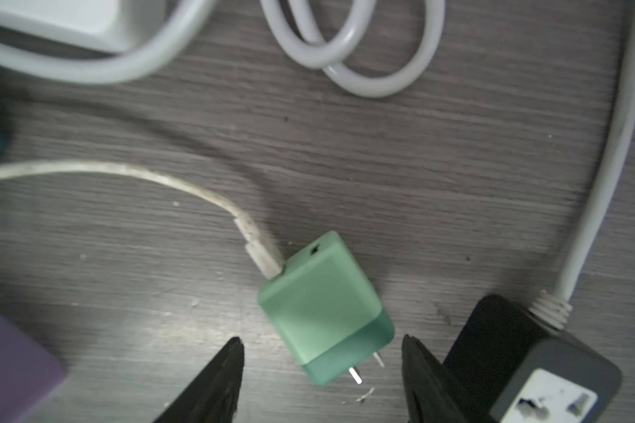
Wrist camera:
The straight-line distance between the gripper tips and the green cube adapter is 0.7 inches.
